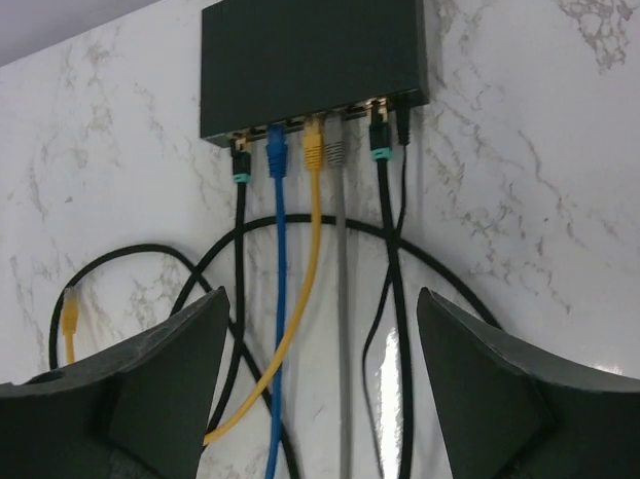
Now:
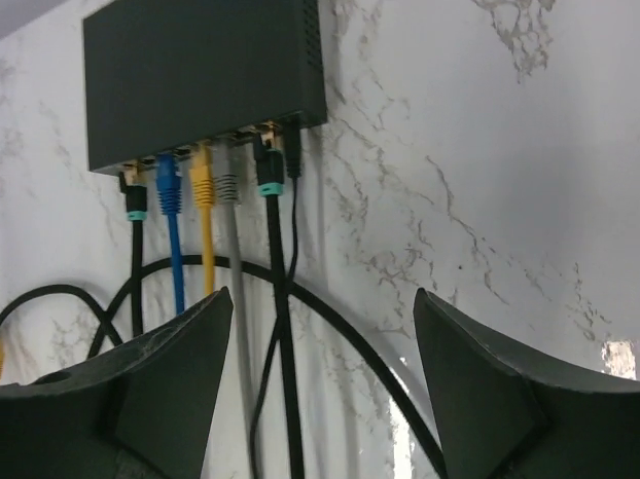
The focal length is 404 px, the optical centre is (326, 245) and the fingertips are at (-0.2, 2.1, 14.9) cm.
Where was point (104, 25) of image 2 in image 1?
[223, 14]
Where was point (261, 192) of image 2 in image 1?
[374, 156]
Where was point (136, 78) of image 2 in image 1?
[254, 59]
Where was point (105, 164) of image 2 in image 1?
[217, 133]
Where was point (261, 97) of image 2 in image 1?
[380, 77]
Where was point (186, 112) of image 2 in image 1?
[305, 88]
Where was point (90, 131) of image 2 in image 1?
[202, 104]
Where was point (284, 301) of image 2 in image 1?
[394, 253]
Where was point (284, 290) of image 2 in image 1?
[393, 243]
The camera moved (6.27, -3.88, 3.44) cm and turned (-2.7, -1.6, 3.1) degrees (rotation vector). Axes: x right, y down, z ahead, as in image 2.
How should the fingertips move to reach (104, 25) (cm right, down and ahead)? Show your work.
Same point in image 1: (223, 14)
Lens distortion: small
Without the rotation = (223, 14) rotated by (2.7, 1.6, -3.1) degrees = (219, -4)
Disparity in x = 219 - 104 = 115 px
Pixels from centre = 219 - 326 = -107 px
Depth = (focal length × move right - pixels from centre × move ahead) / disparity = (404 × 6.27 - (-107) × 3.44) / 115 = (2533.08 - (-368.08)) / 115 = 2901.16 / 115 = 25.2 cm
Right of the camera ≈ -14.1 cm
Down from the camera ≈ -14.0 cm
From the fingertips = (right, down, depth) - fingertips = (-14.1, -14.0, 25.2) - (-0.2, 2.1, 14.9) = (-13.9, -16.1, 10.3) cm
Between the fingers? no
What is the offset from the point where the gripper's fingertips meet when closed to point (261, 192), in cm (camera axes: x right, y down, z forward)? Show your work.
Same point in image 1: (374, 156)
Lens distortion: small
Without the rotation = (374, 156) rotated by (2.7, 1.6, -3.1) degrees = (381, 133)
Disparity in x = 381 - 261 = 120 px
Pixels from centre = 381 - 326 = 55 px
Depth = (focal length × move right - pixels from centre × move ahead) / disparity = (404 × 6.27 - 55 × 3.44) / 120 = (2533.08 - 189.2) / 120 = 2343.88 / 120 = 19.5 cm
Right of the camera = (x - centre x) × depth / focal length = (261 - 326) × 19.5 / 404 = -3.1 cm
Down from the camera = (y - centre y) × depth / focal length = (192 - 245) × 19.5 / 404 = -2.6 cm
From the fingertips = (right, down, depth) - fingertips = (-3.1, -2.6, 19.5) - (-0.2, 2.1, 14.9) = (-2.9, -4.7, 4.6) cm
Between the fingers? no
